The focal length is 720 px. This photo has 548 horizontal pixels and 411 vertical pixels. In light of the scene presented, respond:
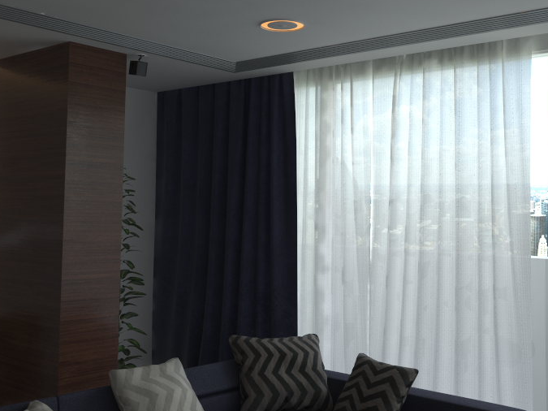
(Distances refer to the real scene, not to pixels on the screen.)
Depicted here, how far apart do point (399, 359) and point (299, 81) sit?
214cm

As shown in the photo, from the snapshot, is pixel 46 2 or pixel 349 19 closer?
pixel 46 2

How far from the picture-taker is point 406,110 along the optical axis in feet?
16.0

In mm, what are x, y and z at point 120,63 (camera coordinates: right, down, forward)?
(-1037, -958, 4780)

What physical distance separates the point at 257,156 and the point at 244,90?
0.55 metres

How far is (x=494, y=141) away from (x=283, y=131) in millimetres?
1678

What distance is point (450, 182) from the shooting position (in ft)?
15.3

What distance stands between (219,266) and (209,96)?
1419 mm

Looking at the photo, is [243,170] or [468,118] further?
[243,170]

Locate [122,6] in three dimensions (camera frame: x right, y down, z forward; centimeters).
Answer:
(-79, -104, 369)

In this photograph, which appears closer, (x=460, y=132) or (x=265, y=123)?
(x=460, y=132)

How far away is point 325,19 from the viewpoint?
389 centimetres

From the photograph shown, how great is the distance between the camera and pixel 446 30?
4083mm

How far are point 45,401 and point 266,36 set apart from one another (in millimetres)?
2381

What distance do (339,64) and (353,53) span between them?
0.53 meters

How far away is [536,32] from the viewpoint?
4133 millimetres

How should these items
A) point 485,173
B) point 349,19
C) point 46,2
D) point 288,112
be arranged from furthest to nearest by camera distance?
point 288,112 > point 485,173 > point 349,19 > point 46,2

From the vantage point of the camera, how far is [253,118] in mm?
5613

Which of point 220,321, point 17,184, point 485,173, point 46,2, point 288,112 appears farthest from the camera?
point 220,321

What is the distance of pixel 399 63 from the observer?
16.0 feet

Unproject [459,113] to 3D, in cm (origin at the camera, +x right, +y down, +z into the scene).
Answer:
(117, -58, 455)

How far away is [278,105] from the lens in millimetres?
5485

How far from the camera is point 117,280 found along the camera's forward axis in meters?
4.78
